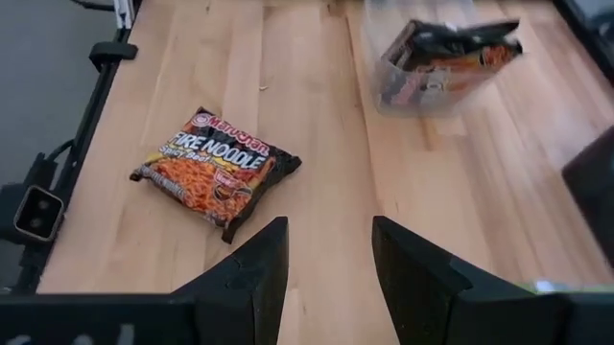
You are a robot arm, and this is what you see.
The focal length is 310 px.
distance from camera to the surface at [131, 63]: 42.9 centimeters.
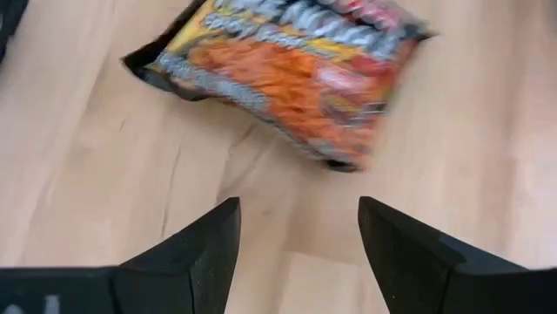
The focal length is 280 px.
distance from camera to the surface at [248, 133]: 17.3 centimeters.
